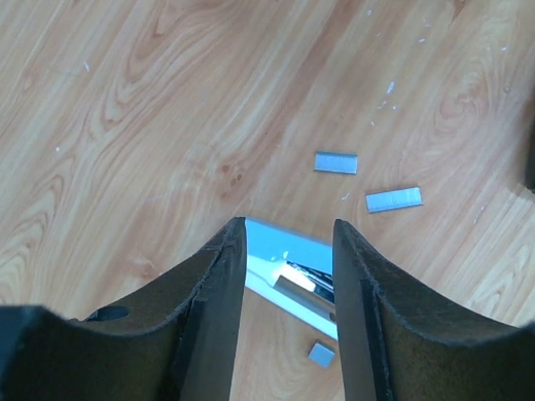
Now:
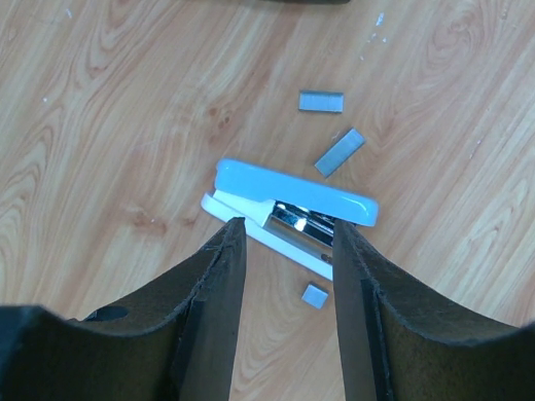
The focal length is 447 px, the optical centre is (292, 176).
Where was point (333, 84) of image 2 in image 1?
[344, 147]
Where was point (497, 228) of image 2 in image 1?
[499, 292]
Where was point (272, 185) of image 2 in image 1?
[282, 243]
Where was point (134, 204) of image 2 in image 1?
[142, 256]
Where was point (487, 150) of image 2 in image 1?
[490, 216]
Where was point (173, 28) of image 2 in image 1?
[189, 86]
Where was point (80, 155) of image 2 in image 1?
[90, 206]
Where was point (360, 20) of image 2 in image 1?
[372, 87]
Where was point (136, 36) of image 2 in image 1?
[152, 92]
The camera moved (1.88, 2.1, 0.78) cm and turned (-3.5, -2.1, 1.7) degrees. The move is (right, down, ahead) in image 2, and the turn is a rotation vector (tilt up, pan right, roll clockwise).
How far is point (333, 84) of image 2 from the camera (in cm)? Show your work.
Match in image 1: (344, 147)
Lens distortion: small
Corrected for the turn = (344, 147) rotated by (3.5, 2.1, -1.7) degrees = (360, 117)
Disparity in y = 117 − 84 = 33 px
Pixels from centre = 117 − 176 = -59 px
Depth = (focal length × move down − pixels from centre × move ahead) ÷ disparity = (447 × 2.1 − (-59) × 0.78) ÷ 33 = (938.7 − (-46.02)) ÷ 33 = 984.72 ÷ 33 = 29.8 cm
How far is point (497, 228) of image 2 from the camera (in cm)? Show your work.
Match in image 1: (499, 292)
Lens distortion: small
Corrected for the turn = (499, 292) rotated by (3.5, 2.1, -1.7) degrees = (519, 259)
Disparity in y = 259 − 228 = 31 px
Pixels from centre = 259 − 176 = 83 px
Depth = (focal length × move down − pixels from centre × move ahead) ÷ disparity = (447 × 2.1 − 83 × 0.78) ÷ 31 = (938.7 − 64.74) ÷ 31 = 873.96 ÷ 31 = 28.2 cm
